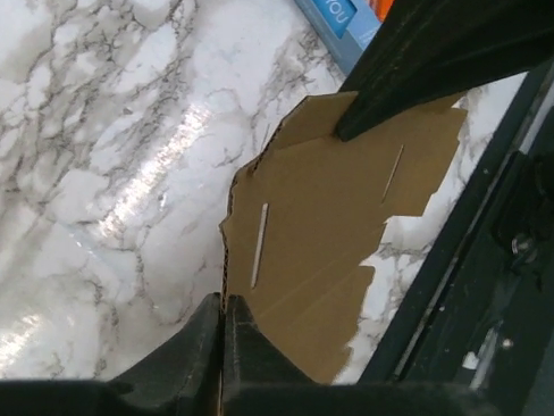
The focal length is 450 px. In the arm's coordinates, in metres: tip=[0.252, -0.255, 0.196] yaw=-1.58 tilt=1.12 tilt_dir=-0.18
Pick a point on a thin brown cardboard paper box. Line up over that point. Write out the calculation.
Thin brown cardboard paper box: at (312, 202)
Where the gripper would land: (153, 325)
Error right in the picture: about 0.048 m
Error up in the picture: about 0.047 m
Picture right, in the arm's axes = (cos(yaw), sin(yaw)) = (cos(-1.58), sin(-1.58)) = (-0.009, -1.000)
Picture up, in the arm's axes = (-sin(yaw), cos(yaw)) = (1.000, -0.009)
Move = error right * picture right + error up * picture up = 0.048 * (-0.009, -1.000) + 0.047 * (1.000, -0.009) = (0.047, -0.048) m
Goal = tip + move = (0.252, -0.255) + (0.047, -0.048) = (0.299, -0.303) m
Distance to move = sqrt(0.047^2 + (-0.048)^2) = 0.067 m
Lined up to begin with (within 0.02 m)? 0.067 >= 0.02, so no
